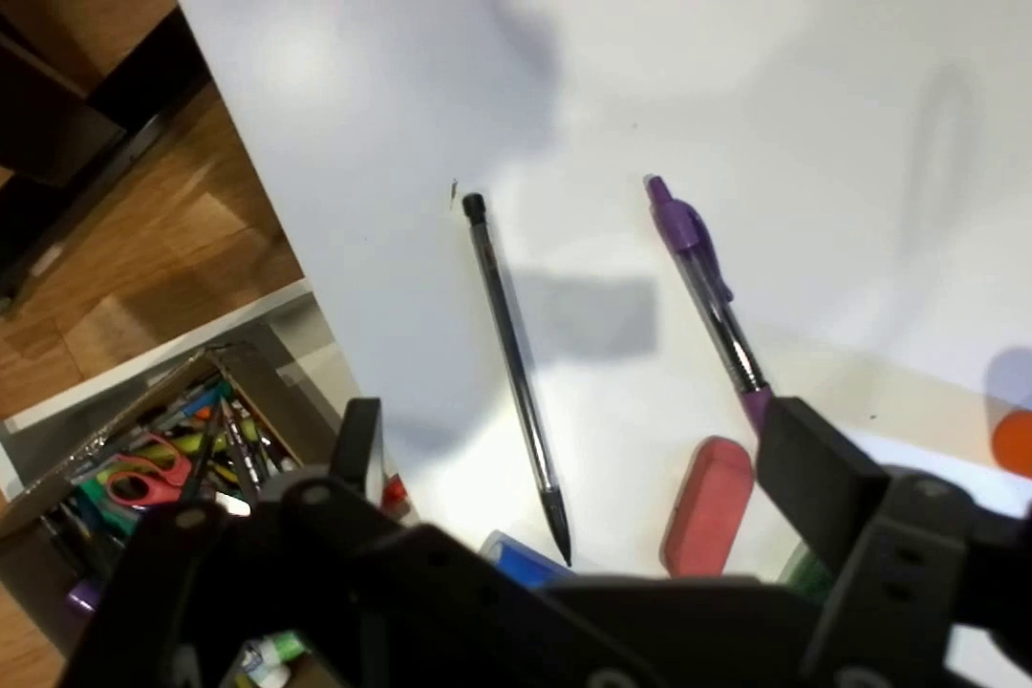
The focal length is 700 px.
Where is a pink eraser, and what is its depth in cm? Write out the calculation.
Location: (709, 507)
Opposite edges: (677, 499), (739, 522)
Size in the image = sqrt((739 - 677)**2 + (522 - 499)**2) = 66 px
Actual size ~ 2.5 cm
Depth = focal length * actual size / size in the image = 700 * 2.5 / 66 = 26.5 cm
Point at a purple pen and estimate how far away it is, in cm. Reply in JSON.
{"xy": [679, 223], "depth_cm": 25.9}
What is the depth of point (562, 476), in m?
0.275
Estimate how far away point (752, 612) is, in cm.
9.0
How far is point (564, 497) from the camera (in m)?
0.276
